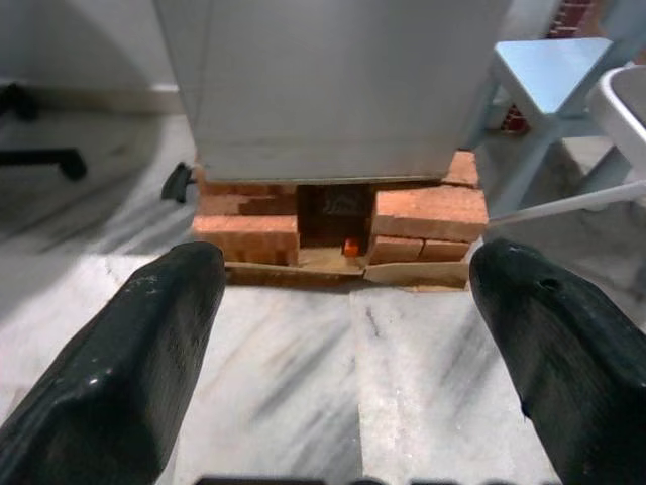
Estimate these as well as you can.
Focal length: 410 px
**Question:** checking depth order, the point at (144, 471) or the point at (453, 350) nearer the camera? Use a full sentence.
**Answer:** The nearer to the camera, of the point at (144, 471) and the point at (453, 350), is the point at (144, 471).

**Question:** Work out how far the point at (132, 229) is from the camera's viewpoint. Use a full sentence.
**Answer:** The point at (132, 229) has a depth from the camera of 927 millimetres.

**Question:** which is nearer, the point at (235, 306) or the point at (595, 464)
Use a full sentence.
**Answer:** Comparing the point at (235, 306) with the point at (595, 464), the nearer to the camera is the point at (595, 464).

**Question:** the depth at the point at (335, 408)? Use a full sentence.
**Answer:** The point at (335, 408) has a depth from the camera of 724 millimetres.

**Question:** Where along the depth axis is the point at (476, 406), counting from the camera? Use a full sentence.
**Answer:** In camera coordinates, the point at (476, 406) has a depth of 735 millimetres.

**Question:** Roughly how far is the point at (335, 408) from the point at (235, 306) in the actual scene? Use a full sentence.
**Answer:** In the real scene, the point at (335, 408) and the point at (235, 306) are separated by 278 millimetres, point to point.

